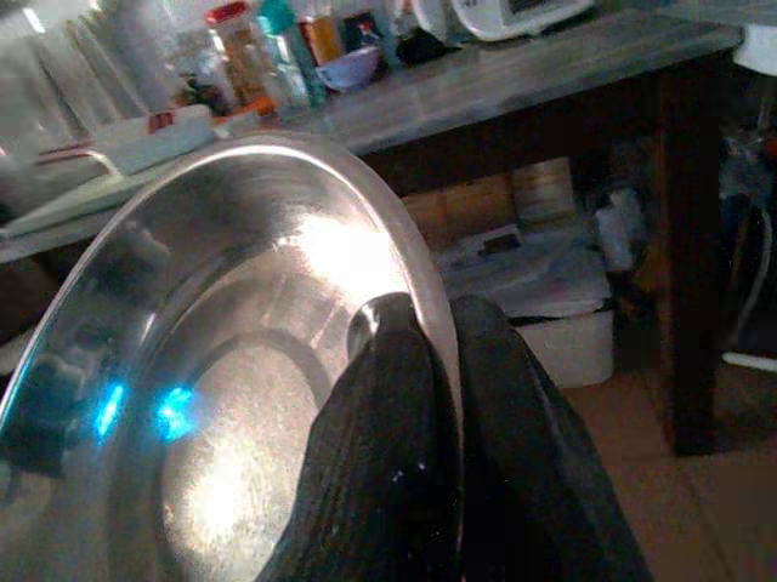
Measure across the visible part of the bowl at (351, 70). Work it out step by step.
Actual size ≈ 11.8 cm
Endpoints: (324, 82), (377, 60)
Size in the image = √((377 - 324)² + (82 - 60)²) = 57 px
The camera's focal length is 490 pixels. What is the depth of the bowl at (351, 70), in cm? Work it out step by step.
Depth = focal length × actual size / size in the image = 490 × 11.8 / 57 = 101.4 cm
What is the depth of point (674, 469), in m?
0.858
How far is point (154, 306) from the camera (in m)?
0.177
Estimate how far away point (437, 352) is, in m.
0.077
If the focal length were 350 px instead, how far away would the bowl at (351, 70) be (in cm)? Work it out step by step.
Depth = focal length × actual size / size in the image = 350 × 11.8 / 57 = 72.5 cm
